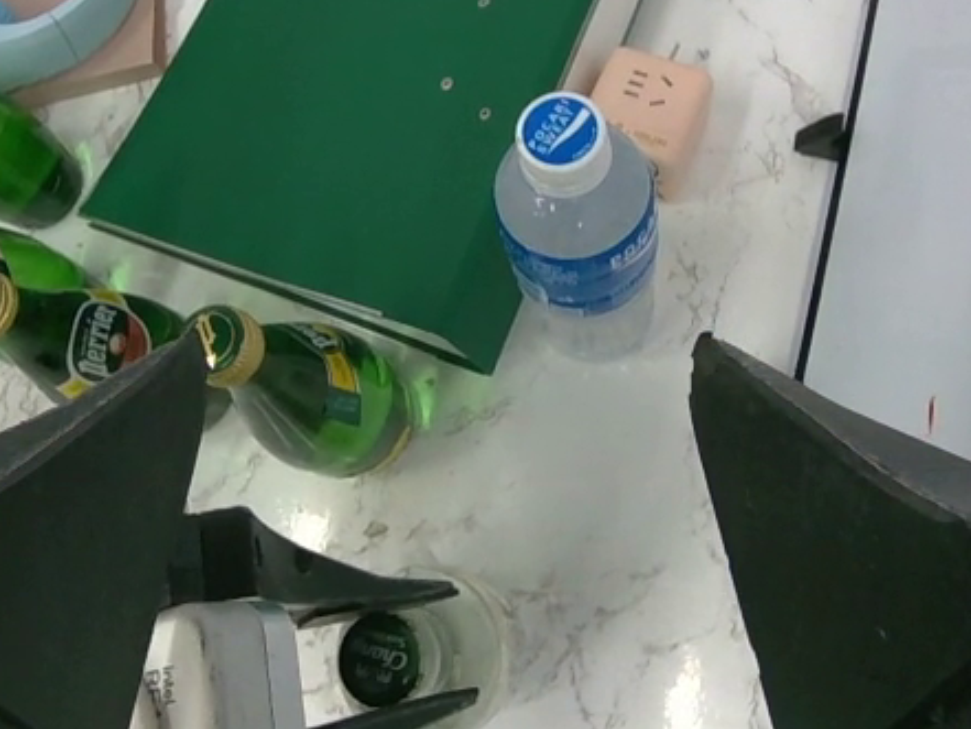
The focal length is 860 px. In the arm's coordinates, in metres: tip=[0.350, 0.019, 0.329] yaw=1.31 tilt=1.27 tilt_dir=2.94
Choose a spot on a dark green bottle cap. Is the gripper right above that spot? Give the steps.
Dark green bottle cap: pixel (379, 657)
Going straight down, the gripper lands at: (570, 518)
Offset right in the image ≈ -0.052 m
Offset up in the image ≈ -0.055 m
Image right, in the arm's axes = (cos(yaw), sin(yaw)) = (cos(1.31), sin(1.31)) = (0.258, 0.966)
Image up, in the arm's axes = (-sin(yaw), cos(yaw)) = (-0.966, 0.258)
Move = offset right × image right + offset up × image up = -0.052 × (0.258, 0.966) + (-0.055) × (-0.966, 0.258) = (0.040, -0.064) m
New position = tip + move = (0.350, 0.019) + (0.040, -0.064) = (0.390, -0.045) m
Length of the move = √(0.040² + (-0.064)²) = 0.075 m
Lined up (within 0.02 m)? 0.075 ≥ 0.02, so no
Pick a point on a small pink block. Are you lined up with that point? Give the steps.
Small pink block: pixel (652, 98)
Going straight down, the gripper lands at: (570, 518)
Offset right in the image ≈ 0.057 m
Offset up in the image ≈ 0.201 m
Image right, in the arm's axes = (cos(yaw), sin(yaw)) = (cos(1.31), sin(1.31)) = (0.258, 0.966)
Image up, in the arm's axes = (-sin(yaw), cos(yaw)) = (-0.966, 0.258)
Move = offset right × image right + offset up × image up = 0.057 × (0.258, 0.966) + 0.201 × (-0.966, 0.258) = (-0.179, 0.107) m
New position = tip + move = (0.350, 0.019) + (-0.179, 0.107) = (0.171, 0.126) m
Length of the move = √((-0.179)² + 0.107²) = 0.209 m
Lined up (within 0.02 m)? 0.209 ≥ 0.02, so no
